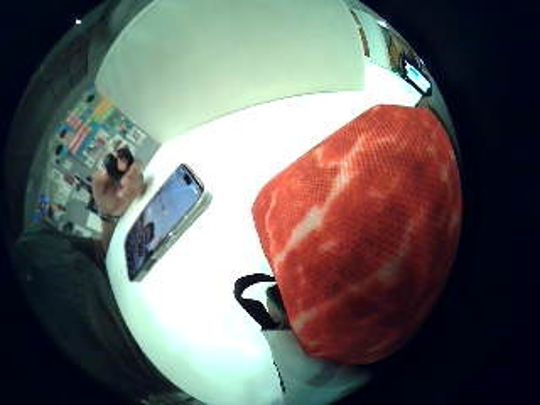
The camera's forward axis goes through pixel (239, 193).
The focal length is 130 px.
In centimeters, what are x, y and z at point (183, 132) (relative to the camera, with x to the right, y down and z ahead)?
(-10.7, -11.6, 22.2)

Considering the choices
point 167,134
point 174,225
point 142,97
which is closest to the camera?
point 174,225

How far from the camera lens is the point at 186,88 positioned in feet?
0.474

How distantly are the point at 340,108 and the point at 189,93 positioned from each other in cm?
19.4

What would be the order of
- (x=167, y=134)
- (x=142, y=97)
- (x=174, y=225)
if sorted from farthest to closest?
1. (x=167, y=134)
2. (x=142, y=97)
3. (x=174, y=225)

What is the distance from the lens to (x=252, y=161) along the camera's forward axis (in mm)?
117

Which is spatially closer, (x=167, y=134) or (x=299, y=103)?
(x=299, y=103)

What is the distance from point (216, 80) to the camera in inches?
5.20

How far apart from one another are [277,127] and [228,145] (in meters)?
0.057

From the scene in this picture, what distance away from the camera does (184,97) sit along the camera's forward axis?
0.514ft

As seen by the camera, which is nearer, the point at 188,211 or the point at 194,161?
the point at 188,211

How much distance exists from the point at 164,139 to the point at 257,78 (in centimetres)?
22.0

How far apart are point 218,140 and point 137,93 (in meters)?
0.175

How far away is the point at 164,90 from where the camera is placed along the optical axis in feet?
0.474

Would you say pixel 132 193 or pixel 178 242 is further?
pixel 132 193

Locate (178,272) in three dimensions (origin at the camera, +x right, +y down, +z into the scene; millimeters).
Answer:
(-56, 71, 99)

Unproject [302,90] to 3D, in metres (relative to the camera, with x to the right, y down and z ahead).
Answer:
(0.079, -0.130, 0.126)

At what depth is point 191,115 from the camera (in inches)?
7.36

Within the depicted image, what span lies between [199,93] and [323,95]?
6.44 inches

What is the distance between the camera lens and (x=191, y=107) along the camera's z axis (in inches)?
6.80

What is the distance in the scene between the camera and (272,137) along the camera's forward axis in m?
0.120

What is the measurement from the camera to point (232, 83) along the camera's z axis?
0.135 meters

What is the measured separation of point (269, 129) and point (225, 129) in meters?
0.064
